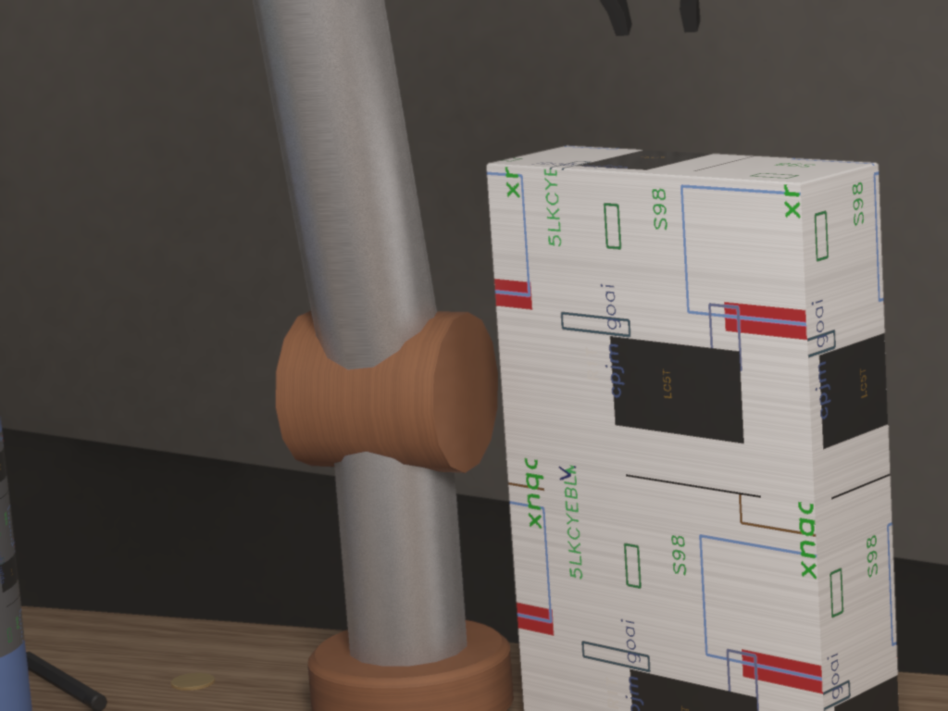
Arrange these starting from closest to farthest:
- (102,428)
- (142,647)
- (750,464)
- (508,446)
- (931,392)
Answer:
(750,464) < (508,446) < (142,647) < (931,392) < (102,428)

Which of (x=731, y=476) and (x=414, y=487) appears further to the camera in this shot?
(x=414, y=487)

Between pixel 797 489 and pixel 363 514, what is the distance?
0.24 metres

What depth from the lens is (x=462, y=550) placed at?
156.97 inches

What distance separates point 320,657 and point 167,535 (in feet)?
9.21

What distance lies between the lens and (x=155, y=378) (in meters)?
4.69

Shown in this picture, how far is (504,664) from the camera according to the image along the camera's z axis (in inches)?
54.69

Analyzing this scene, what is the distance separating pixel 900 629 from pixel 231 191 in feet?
4.93

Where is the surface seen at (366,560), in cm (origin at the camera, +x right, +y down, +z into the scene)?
(-5.4, 10.4, 137.1)

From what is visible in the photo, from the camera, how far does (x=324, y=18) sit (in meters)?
1.27

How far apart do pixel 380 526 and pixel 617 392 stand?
0.15m

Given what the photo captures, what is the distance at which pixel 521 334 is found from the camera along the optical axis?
4.349ft

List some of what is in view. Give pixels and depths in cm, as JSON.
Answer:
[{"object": "pencil", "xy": [66, 682], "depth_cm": 147.5}]

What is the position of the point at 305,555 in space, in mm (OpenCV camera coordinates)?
(-250, 297, 4016)

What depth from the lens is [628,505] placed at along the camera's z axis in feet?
4.27

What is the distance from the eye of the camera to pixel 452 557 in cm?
138.1

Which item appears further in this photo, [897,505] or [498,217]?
[897,505]

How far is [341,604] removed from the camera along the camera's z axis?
3770 mm
